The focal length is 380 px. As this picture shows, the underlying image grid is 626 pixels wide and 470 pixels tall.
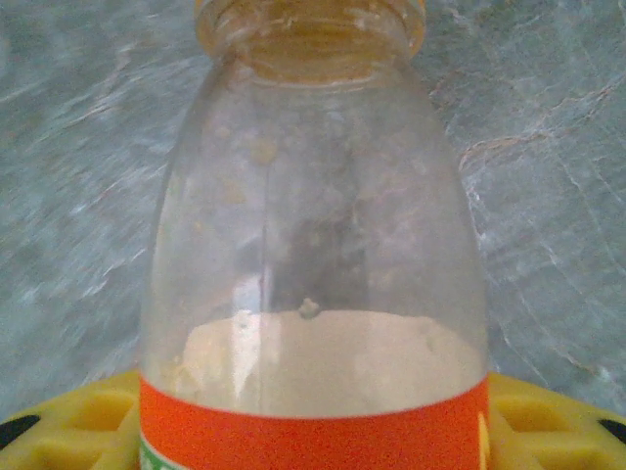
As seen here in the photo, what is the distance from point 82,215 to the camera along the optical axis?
0.145 m

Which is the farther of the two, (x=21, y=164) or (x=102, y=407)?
(x=21, y=164)

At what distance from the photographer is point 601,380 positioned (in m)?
0.124

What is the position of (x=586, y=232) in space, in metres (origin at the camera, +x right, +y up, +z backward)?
(0.088, 0.000, -0.124)

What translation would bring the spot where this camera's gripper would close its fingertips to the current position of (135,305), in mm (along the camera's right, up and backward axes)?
(-69, 7, -50)

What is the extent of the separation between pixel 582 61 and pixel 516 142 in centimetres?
3.3

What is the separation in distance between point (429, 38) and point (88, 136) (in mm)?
129

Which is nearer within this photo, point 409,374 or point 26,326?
point 409,374

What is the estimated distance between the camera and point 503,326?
12.7cm

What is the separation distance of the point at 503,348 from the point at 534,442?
77 mm

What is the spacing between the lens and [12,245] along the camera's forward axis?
14.9cm

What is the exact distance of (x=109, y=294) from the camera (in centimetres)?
14.4

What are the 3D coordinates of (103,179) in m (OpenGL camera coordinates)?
(-0.081, 0.020, -0.144)

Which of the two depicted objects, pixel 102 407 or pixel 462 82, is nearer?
pixel 102 407

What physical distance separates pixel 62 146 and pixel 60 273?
1.93 inches

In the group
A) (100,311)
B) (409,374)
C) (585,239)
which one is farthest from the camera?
(100,311)

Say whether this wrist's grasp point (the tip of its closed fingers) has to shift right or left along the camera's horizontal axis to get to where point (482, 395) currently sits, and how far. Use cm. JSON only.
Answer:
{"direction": "right", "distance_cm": 3.0}

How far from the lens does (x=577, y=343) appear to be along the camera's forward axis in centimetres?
12.5

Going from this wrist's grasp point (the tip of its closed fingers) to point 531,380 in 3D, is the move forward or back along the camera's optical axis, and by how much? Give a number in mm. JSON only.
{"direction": "forward", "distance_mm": 34}

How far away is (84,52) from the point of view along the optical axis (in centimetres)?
14.3

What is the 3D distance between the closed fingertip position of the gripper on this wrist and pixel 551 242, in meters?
0.089

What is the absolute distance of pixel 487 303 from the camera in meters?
0.127

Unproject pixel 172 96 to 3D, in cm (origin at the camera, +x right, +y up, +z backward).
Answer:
(-5.3, 5.0, -14.0)

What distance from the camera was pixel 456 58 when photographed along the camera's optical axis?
128mm

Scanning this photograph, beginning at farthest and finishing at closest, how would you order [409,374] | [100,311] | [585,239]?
1. [100,311]
2. [585,239]
3. [409,374]

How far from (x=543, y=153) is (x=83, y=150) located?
16.5cm

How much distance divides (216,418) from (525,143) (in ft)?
0.404
